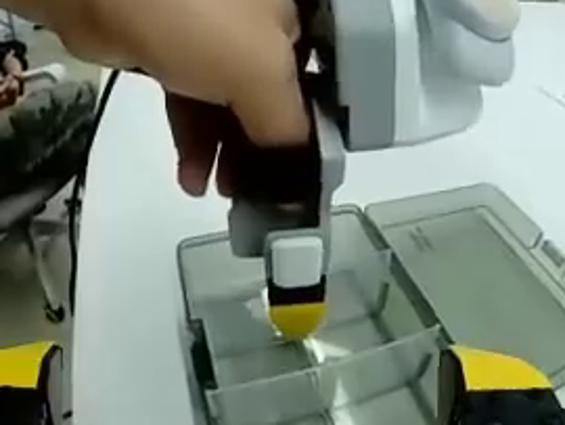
What's the camera depth reading for the spot at pixel 530,396 (centimetres)? Number only.
8
What's the camera depth reading for the spot at pixel 291,382 (centimetres)? Number only.
19
What's the camera depth reading for the spot at pixel 346,254 (centimetres)? Number only.
30
What's the camera depth reading for the spot at pixel 183,153 (centimetres)? Number only.
19
